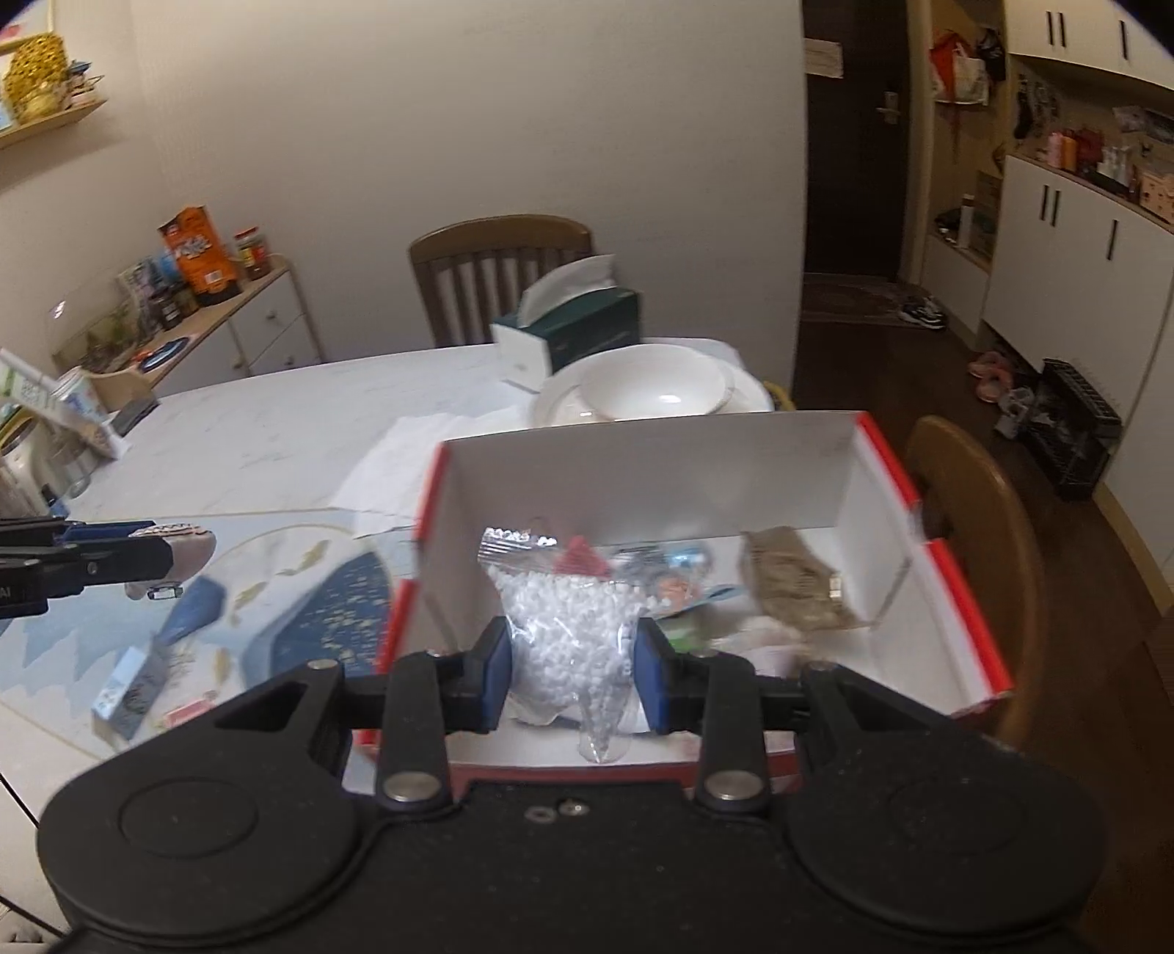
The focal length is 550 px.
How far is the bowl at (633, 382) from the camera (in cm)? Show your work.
Real size ≈ 11.6 cm
Opposite edges: (579, 385), (729, 376)
Size in pixels = sqrt((729 - 579)^2 + (385 - 376)^2) = 150 px
Depth = focal length * real size / size in pixels = 550 * 11.6 / 150 = 42.5 cm
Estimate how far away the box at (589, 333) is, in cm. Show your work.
Real size ≈ 16.0 cm
Opposite edges: (500, 359), (639, 319)
Size in pixels = sqrt((639 - 500)^2 + (359 - 319)^2) = 145 px
Depth = focal length * real size / size in pixels = 550 * 16.0 / 145 = 60.7 cm
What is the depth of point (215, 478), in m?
0.545
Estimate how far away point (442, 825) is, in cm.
5.0
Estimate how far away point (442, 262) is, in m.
1.199
